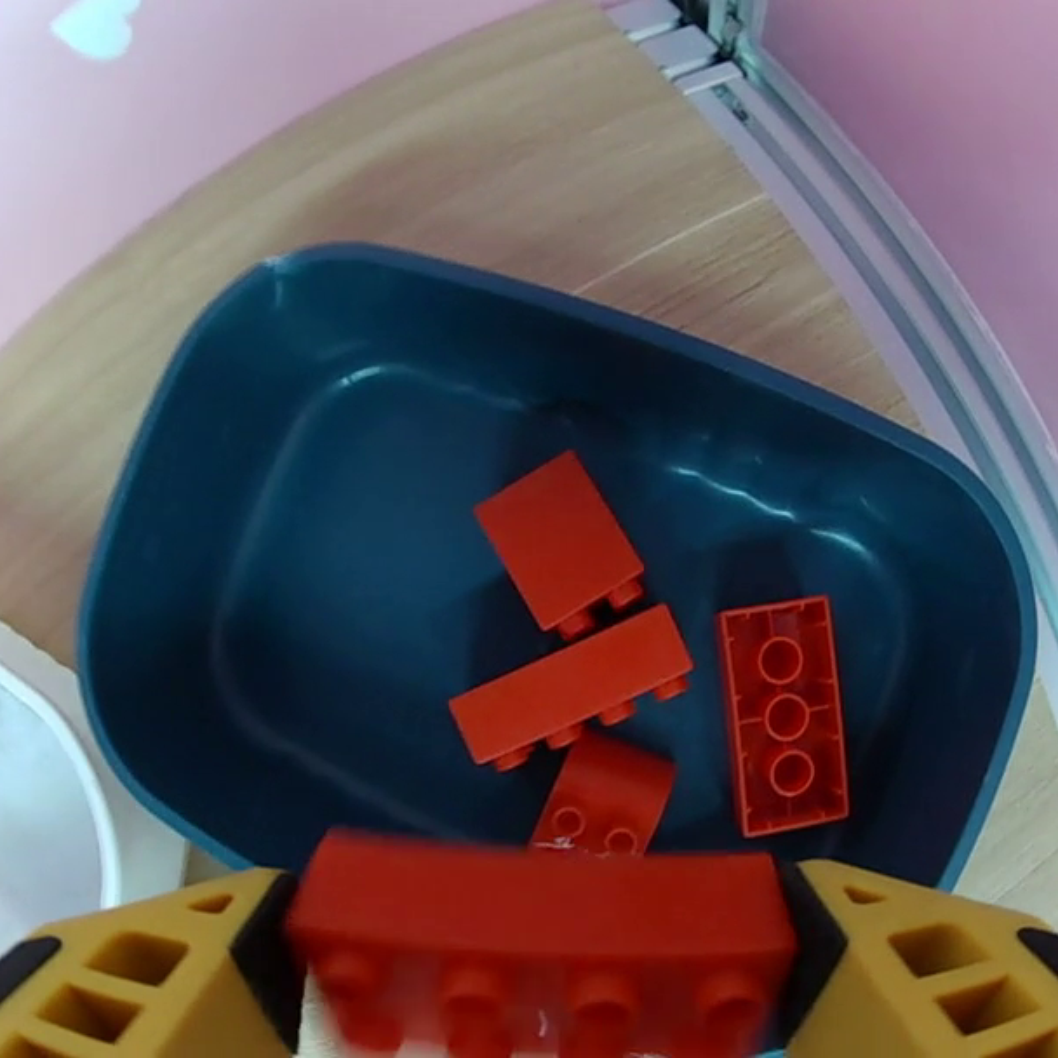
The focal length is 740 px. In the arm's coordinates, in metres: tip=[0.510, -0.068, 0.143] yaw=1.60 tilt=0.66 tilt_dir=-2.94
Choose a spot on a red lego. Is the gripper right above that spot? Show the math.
Red lego: pixel (540, 933)
Spot straight below the gripper: (543, 914)
Offset right in the picture ~ 0.002 m
Offset up in the picture ~ 0.003 m
Picture right, in the arm's axes = (cos(yaw), sin(yaw)) = (cos(1.60), sin(1.60)) = (-0.029, 1.000)
Picture up, in the arm's axes = (-sin(yaw), cos(yaw)) = (-1.000, -0.029)
Move = offset right * picture right + offset up * picture up = 0.002 * (-0.029, 1.000) + 0.003 * (-1.000, -0.029) = (-0.003, 0.002) m
Target = tip + move = (0.510, -0.068) + (-0.003, 0.002) = (0.507, -0.066) m
Distance to move = sqrt((-0.003)**2 + 0.002**2) = 0.004 m
Lined up (within 0.02 m)? 0.004 < 0.02, so yes
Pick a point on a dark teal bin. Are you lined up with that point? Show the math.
Dark teal bin: pixel (140, 575)
Spot straight below the gripper: (543, 914)
Offset right in the picture ~ -0.128 m
Offset up in the picture ~ 0.059 m
Picture right, in the arm's axes = (cos(yaw), sin(yaw)) = (cos(1.60), sin(1.60)) = (-0.029, 1.000)
Picture up, in the arm's axes = (-sin(yaw), cos(yaw)) = (-1.000, -0.029)
Move = offset right * picture right + offset up * picture up = -0.128 * (-0.029, 1.000) + 0.059 * (-1.000, -0.029) = (-0.055, -0.130) m
Target = tip + move = (0.510, -0.068) + (-0.055, -0.130) = (0.455, -0.198) m
Distance to move = sqrt((-0.055)**2 + (-0.130)**2) = 0.141 m
Lined up (within 0.02 m)? 0.141 >= 0.02, so no
